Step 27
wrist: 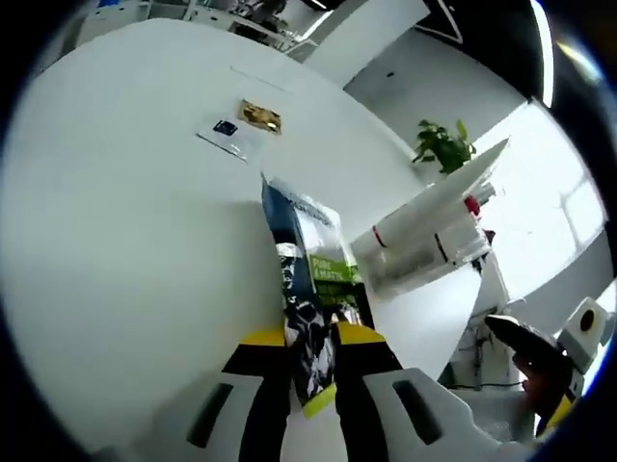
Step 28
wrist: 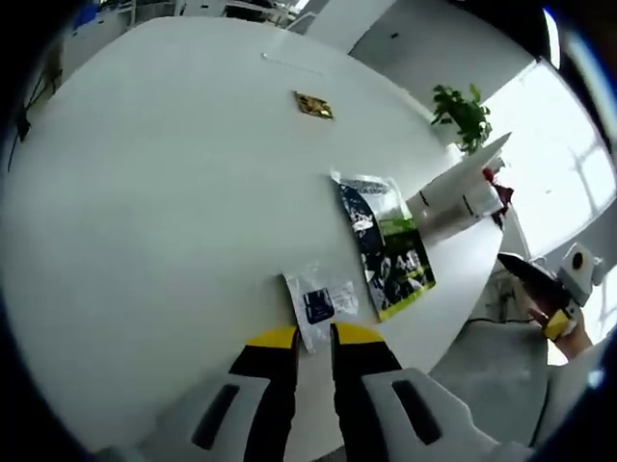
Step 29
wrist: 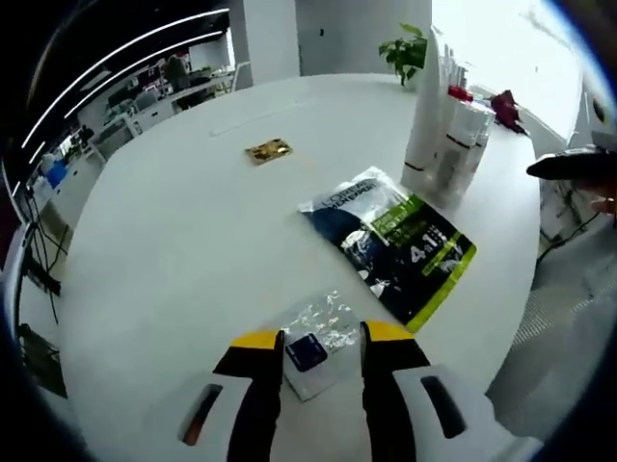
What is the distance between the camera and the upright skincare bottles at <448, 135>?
around 0.147 metres
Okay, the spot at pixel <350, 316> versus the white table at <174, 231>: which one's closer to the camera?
the spot at pixel <350, 316>
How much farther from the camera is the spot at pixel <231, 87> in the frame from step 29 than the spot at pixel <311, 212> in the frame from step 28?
1.090 metres
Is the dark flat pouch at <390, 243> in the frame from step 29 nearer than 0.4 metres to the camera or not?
yes
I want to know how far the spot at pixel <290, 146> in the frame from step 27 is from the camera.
around 0.238 metres
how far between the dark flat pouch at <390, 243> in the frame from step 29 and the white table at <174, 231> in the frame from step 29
around 0.232 metres
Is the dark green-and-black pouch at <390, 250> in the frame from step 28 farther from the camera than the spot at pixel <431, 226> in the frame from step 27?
yes
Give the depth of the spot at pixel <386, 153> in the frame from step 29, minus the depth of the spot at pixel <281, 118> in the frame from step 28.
0.056 metres
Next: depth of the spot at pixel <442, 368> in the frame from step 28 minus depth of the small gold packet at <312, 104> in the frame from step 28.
around -0.094 metres
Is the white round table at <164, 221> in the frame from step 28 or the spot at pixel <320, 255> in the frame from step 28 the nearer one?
the white round table at <164, 221> in the frame from step 28
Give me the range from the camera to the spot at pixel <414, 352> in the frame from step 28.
around 0.166 metres
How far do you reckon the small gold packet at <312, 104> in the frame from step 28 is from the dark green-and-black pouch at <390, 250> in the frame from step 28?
around 0.239 metres
